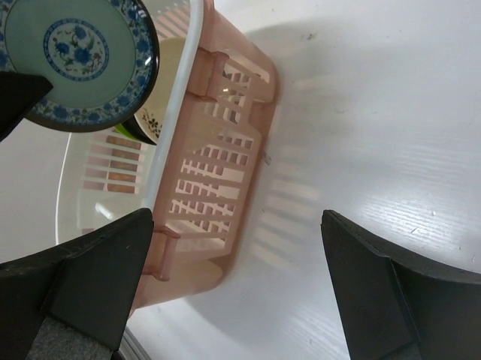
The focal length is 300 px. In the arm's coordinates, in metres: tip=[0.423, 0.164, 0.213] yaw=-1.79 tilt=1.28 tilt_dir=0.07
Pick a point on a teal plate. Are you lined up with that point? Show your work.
Teal plate: pixel (79, 52)
Where the gripper would land if lowered straight down: (381, 239)
Offset right in the image ≈ -0.168 m
Offset up in the image ≈ 0.169 m
Image right, in the arm's axes = (cos(yaw), sin(yaw)) = (cos(-1.79), sin(-1.79)) = (-0.217, -0.976)
Image up, in the arm's axes = (-sin(yaw), cos(yaw)) = (0.976, -0.217)
Move = offset right * image right + offset up * image up = -0.168 * (-0.217, -0.976) + 0.169 * (0.976, -0.217) = (0.201, 0.127) m
New position = tip + move = (0.423, 0.164) + (0.201, 0.127) = (0.624, 0.291) m
Distance to move = sqrt(0.201^2 + 0.127^2) = 0.238 m
Lined up (within 0.02 m)? 0.238 >= 0.02, so no
